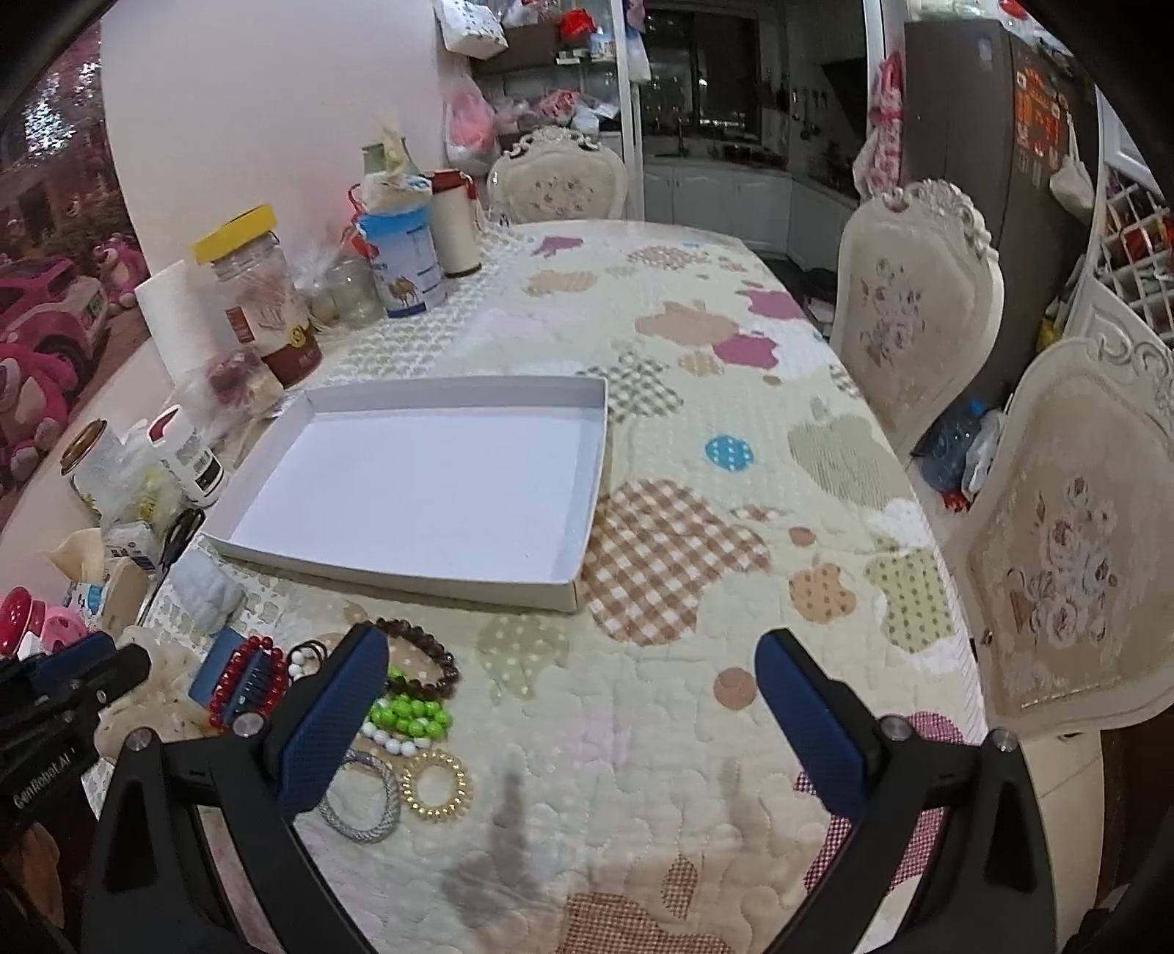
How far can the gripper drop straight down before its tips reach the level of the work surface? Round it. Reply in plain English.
The tool tip's height over the work surface is 13 cm.
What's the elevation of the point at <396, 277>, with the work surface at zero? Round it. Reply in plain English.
Relative to the work surface, the height of the point at <396, 277> is 7 cm.
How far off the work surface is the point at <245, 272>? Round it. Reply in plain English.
The point at <245, 272> is 17 cm above the work surface.
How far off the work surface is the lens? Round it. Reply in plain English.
The camera is 25 cm above the work surface.
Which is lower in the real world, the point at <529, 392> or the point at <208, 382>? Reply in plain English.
The one that's lower is the point at <529, 392>.
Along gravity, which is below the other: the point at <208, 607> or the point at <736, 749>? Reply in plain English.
The one that's lower is the point at <736, 749>.
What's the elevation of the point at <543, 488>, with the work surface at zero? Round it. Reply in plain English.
Relative to the work surface, the height of the point at <543, 488> is 0 cm.
